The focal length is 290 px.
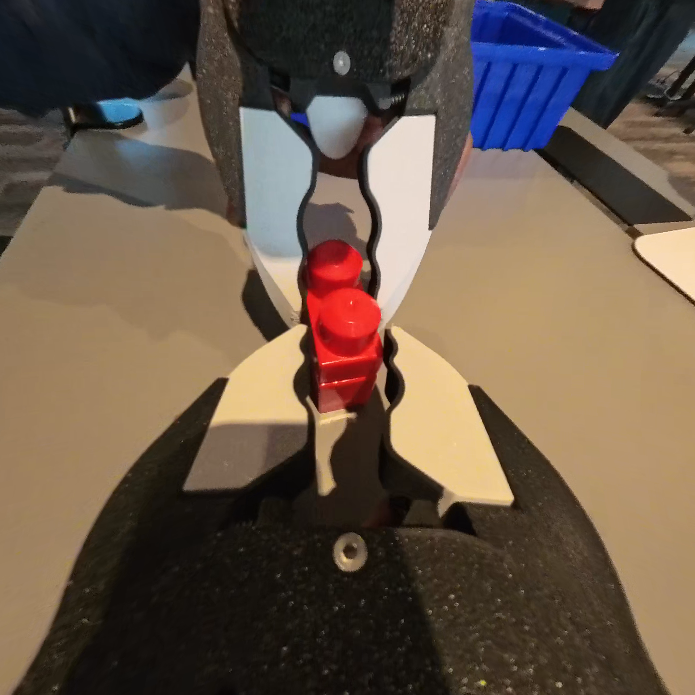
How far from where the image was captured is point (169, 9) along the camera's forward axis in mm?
162

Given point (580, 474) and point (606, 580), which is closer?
point (606, 580)

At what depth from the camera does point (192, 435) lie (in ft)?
0.242

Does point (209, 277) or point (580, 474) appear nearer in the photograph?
point (580, 474)

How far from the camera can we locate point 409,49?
0.320ft

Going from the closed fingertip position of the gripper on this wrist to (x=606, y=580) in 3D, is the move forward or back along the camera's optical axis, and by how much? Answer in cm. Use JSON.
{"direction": "back", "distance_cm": 9.3}

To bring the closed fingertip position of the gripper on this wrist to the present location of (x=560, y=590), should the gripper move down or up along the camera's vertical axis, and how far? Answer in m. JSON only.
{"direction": "down", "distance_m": 0.049}

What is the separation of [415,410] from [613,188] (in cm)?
48.1

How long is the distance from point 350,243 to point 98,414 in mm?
225

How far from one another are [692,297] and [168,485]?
0.411m

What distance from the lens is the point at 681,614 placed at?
140mm

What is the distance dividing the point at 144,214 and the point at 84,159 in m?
0.125

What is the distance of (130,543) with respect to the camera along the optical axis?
5.4 cm

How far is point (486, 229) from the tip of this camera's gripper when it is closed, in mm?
241

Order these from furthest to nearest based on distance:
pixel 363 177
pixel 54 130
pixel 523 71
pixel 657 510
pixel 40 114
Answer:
pixel 54 130 > pixel 523 71 > pixel 40 114 > pixel 657 510 > pixel 363 177

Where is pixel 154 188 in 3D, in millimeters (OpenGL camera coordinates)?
(-193, 159, -291)

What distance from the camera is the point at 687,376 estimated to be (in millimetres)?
219

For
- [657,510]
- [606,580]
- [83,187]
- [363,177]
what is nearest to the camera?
[606,580]

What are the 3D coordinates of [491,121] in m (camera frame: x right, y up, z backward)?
(0.185, 0.290, -0.374)

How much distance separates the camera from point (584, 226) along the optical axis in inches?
12.56

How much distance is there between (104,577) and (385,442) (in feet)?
0.193

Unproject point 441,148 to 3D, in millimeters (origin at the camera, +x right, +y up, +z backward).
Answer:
(37, 78, -114)

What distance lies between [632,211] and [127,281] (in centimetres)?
53.1

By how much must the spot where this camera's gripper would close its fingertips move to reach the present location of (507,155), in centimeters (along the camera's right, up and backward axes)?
(21.9, 25.5, -25.5)

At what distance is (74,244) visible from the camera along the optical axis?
240 millimetres

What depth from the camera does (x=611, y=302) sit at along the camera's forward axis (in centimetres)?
25.7

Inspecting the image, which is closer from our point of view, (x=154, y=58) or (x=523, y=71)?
(x=154, y=58)
